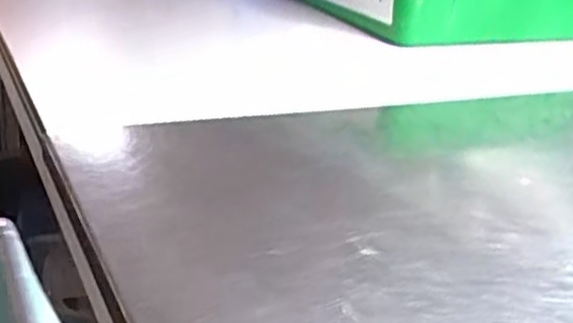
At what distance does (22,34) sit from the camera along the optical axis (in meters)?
0.793

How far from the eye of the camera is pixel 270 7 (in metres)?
0.616

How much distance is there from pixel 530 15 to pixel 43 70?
0.657 m

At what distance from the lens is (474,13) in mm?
449

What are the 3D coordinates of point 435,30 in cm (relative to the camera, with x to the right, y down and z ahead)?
(9.2, -8.1, 44.7)

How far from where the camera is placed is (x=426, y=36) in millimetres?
448

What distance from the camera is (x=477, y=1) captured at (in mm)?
445

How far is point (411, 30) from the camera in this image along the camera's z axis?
1.453 feet

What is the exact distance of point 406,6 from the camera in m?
0.437

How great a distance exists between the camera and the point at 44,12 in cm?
72.4

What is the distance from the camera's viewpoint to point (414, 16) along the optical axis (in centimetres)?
43.9

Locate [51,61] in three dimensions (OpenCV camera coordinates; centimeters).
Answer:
(-29.8, -12.7, 87.8)

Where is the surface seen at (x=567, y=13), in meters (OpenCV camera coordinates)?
(0.185, -0.097, 0.483)
